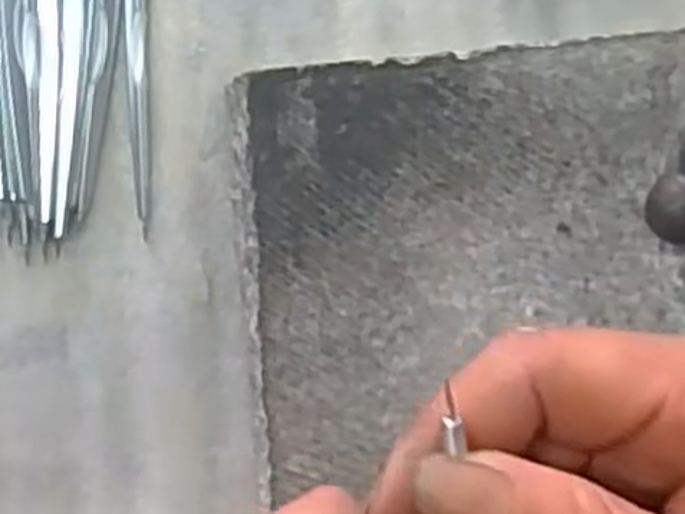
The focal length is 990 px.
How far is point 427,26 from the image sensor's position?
1.118 feet

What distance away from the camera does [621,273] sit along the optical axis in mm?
294

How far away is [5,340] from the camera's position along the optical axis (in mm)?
332

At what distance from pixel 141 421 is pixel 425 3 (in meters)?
0.172

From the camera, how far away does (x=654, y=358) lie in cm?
19.9

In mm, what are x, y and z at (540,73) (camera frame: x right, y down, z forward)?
(54, -53, 291)

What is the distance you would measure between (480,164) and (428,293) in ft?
0.128

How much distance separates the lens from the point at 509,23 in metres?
0.342

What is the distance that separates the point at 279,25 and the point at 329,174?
8.0 centimetres

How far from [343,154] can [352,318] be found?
46 mm

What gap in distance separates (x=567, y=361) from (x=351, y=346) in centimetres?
9.8

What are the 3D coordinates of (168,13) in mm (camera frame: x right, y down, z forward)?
(-61, -85, 335)

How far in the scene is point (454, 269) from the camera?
29.0 cm

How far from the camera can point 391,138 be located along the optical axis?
28.7 cm

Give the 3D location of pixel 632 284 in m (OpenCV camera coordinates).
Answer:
(0.077, 0.006, 0.294)

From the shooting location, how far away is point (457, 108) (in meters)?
0.288

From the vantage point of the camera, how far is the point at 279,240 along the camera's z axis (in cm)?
28.4
